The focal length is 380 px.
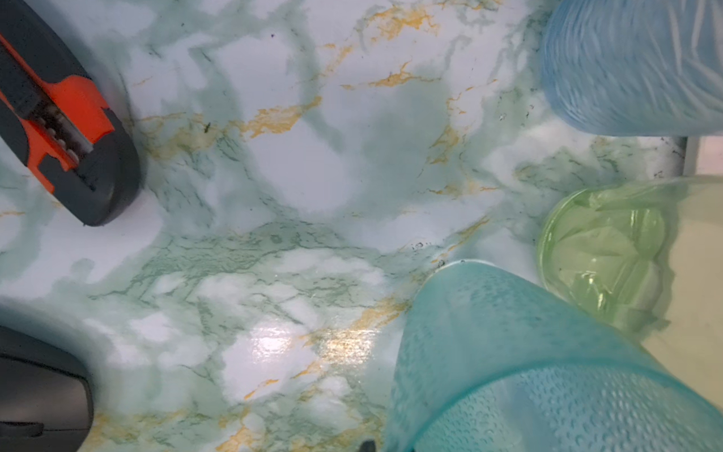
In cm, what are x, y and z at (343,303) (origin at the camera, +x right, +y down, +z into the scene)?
(-0.8, 3.6, 18.7)

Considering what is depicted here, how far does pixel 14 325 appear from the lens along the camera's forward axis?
18.7 centimetres

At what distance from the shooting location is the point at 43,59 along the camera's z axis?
15.6 centimetres

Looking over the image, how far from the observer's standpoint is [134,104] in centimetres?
17.4

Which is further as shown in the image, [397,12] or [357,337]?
[357,337]

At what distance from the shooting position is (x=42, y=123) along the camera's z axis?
161 mm

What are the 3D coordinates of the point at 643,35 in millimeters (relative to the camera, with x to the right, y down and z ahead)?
(79, -50, 104)

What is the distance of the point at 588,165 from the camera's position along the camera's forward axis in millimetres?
179

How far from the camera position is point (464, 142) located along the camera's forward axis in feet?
0.581

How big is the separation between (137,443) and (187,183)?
127mm

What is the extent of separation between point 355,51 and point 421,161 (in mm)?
54

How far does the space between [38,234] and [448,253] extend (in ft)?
0.619

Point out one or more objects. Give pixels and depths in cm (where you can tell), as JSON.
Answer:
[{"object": "teal dimpled tumbler", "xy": [552, 428]}, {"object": "table", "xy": [229, 223], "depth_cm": 18.1}]

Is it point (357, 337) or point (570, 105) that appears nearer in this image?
point (570, 105)

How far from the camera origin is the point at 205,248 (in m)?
0.183

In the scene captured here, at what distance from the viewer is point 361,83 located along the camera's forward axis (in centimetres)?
17.3

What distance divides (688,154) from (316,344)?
0.648ft
